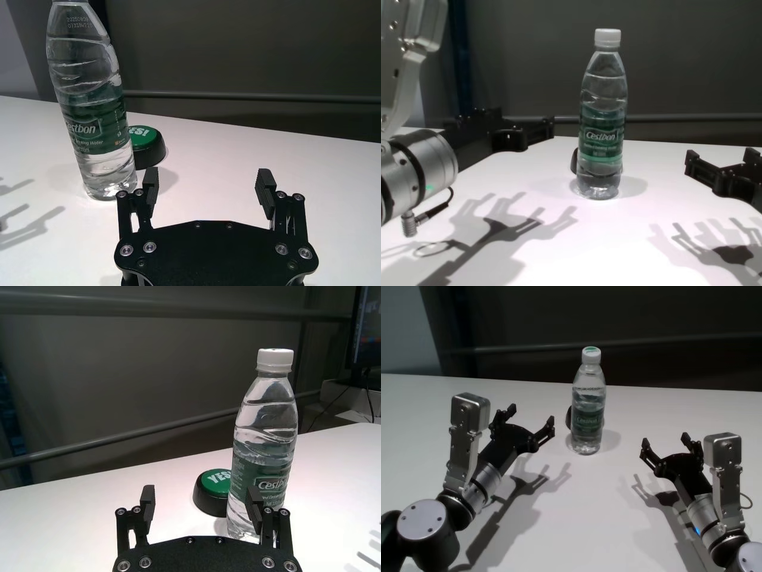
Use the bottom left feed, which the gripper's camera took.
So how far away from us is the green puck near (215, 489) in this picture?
around 325 mm
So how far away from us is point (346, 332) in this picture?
around 1130 mm
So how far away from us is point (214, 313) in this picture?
around 716 mm
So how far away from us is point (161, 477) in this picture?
around 416 mm
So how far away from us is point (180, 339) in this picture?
around 873 mm
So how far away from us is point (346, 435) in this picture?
around 569 mm
